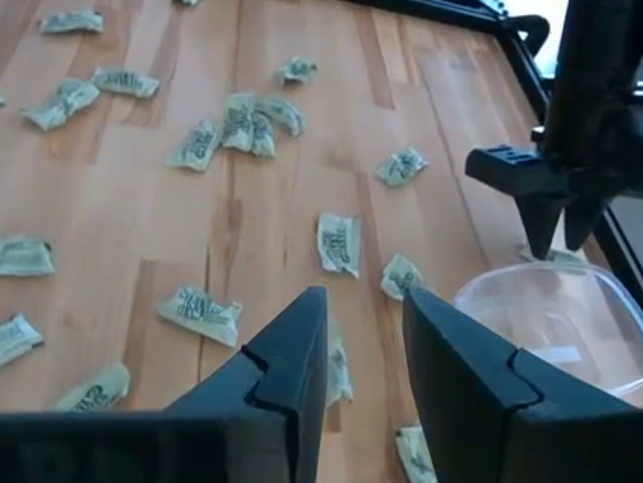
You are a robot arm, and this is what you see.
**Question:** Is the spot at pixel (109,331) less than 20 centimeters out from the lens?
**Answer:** no

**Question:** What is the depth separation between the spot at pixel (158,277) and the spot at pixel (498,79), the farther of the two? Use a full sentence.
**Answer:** Along the optical axis, the spot at pixel (498,79) lies beyond the spot at pixel (158,277) by 27.4 centimeters.

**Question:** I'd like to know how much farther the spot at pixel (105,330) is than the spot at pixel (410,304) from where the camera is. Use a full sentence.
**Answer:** How much farther the spot at pixel (105,330) is than the spot at pixel (410,304) from the camera: 20.2 centimeters.

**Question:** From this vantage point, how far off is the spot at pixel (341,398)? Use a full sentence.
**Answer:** In this image, the depth of the spot at pixel (341,398) is roughly 31.2 centimeters.

